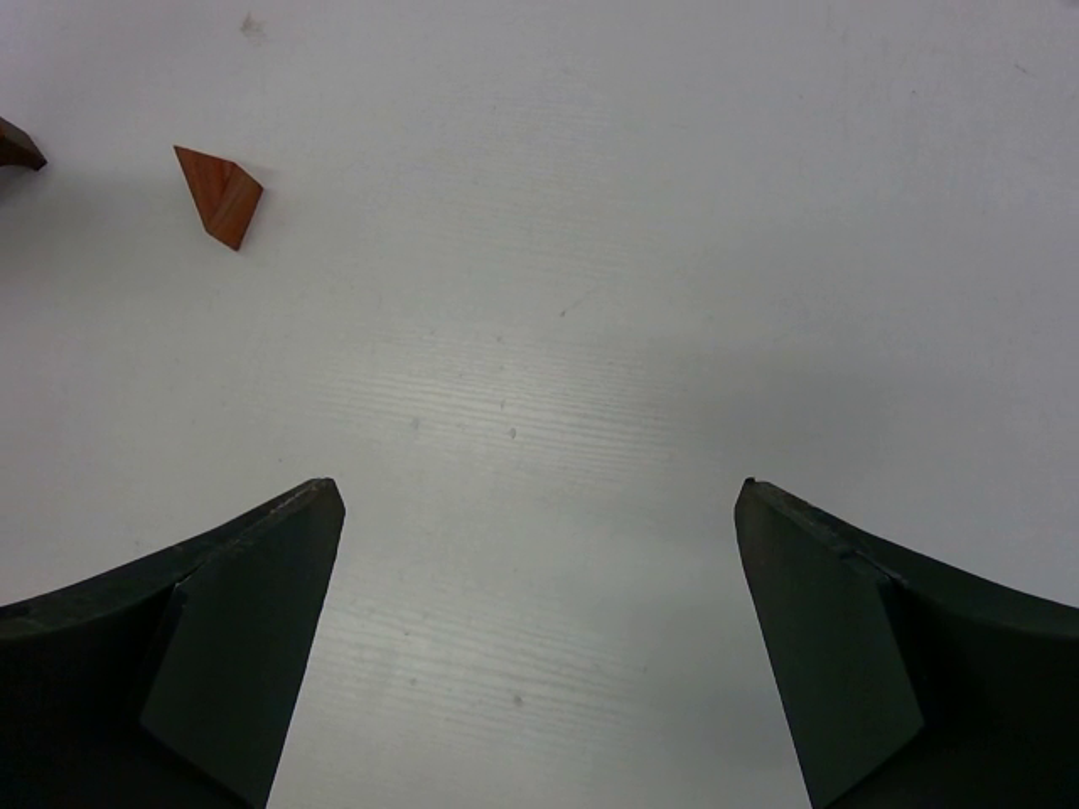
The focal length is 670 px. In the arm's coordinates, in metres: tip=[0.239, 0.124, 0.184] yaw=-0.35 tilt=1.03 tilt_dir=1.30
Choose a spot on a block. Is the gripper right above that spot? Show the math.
Block: at (226, 192)
Spot straight below the gripper: (590, 506)
Offset right in the picture: about -0.194 m
Offset up in the picture: about 0.170 m
Picture right, in the arm's axes = (cos(yaw), sin(yaw)) = (cos(-0.35), sin(-0.35)) = (0.939, -0.343)
Picture up, in the arm's axes = (-sin(yaw), cos(yaw)) = (0.343, 0.939)
Move = offset right * picture right + offset up * picture up = -0.194 * (0.939, -0.343) + 0.170 * (0.343, 0.939) = (-0.124, 0.226) m
New position = tip + move = (0.239, 0.124) + (-0.124, 0.226) = (0.115, 0.350) m
Distance to move = sqrt((-0.124)^2 + 0.226^2) = 0.258 m
Lined up (within 0.02 m)? 0.258 >= 0.02, so no
